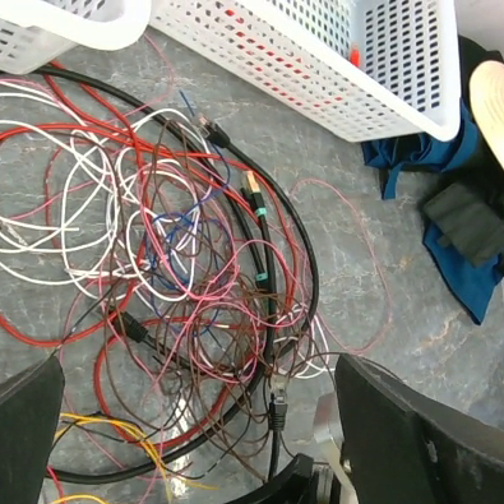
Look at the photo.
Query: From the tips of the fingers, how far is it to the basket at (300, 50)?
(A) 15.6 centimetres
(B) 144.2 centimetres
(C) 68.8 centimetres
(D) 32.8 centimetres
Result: (D) 32.8 centimetres
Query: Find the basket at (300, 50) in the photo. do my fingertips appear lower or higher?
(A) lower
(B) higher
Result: (A) lower
